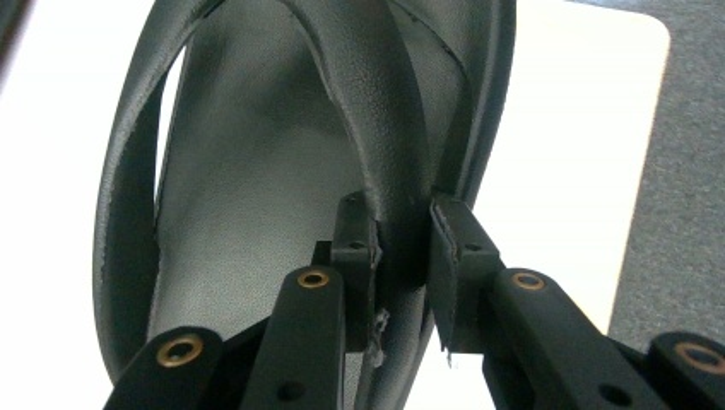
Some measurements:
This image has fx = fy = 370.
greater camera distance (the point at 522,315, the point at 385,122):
The point at 385,122.
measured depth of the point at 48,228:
36.3 cm.
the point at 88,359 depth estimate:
34.3 cm.
